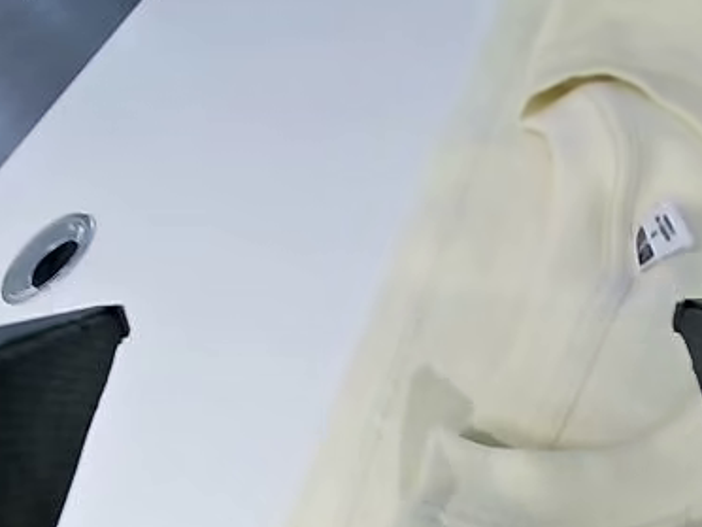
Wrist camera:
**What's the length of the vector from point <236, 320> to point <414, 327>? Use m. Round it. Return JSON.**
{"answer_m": 0.09}

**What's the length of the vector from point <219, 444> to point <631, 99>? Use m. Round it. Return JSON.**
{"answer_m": 0.20}

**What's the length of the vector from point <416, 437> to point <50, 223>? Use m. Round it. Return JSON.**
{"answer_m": 0.33}

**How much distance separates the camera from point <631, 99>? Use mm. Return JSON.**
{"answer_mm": 206}

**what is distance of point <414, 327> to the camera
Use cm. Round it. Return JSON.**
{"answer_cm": 20}

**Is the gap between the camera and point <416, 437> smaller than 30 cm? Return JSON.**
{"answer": true}

